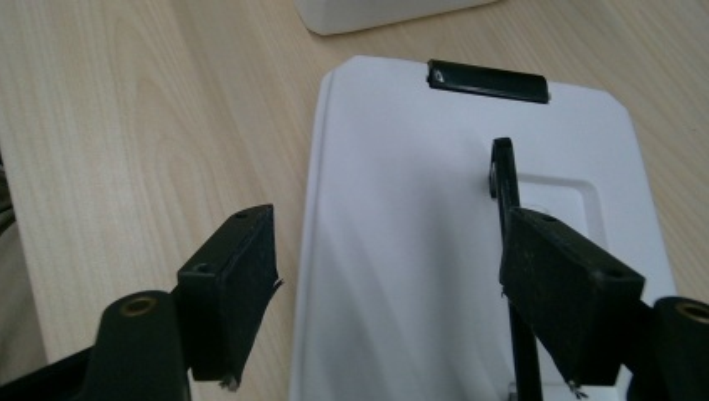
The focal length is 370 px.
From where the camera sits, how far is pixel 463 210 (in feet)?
0.56

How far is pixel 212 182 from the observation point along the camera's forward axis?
184 mm

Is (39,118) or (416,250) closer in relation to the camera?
(416,250)

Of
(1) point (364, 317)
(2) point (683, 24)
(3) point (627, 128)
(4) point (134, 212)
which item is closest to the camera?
(1) point (364, 317)

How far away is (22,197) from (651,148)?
0.36 metres

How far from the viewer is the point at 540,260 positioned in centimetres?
8.2

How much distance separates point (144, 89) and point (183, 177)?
0.06 metres

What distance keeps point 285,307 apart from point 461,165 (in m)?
0.11

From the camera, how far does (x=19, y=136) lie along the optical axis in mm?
176

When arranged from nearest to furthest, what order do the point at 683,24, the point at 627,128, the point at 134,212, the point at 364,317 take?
1. the point at 364,317
2. the point at 134,212
3. the point at 627,128
4. the point at 683,24

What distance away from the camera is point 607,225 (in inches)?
7.00

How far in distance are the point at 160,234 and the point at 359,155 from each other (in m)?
0.10

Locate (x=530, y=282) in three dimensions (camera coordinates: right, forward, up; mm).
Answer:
(42, 86, -19)

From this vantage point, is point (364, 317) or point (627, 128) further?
point (627, 128)

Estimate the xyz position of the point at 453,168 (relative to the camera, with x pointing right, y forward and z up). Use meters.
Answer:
(0.048, 0.176, 0.015)

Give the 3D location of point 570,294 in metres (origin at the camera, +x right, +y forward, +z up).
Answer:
(0.043, 0.072, -0.019)

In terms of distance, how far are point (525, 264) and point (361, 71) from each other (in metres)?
0.13

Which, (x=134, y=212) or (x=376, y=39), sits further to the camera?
(x=376, y=39)

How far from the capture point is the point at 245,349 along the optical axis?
78 millimetres

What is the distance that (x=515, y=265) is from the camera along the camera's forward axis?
9.2 cm

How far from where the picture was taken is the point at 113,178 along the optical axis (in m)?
0.18

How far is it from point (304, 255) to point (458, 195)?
77mm

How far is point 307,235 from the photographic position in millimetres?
164
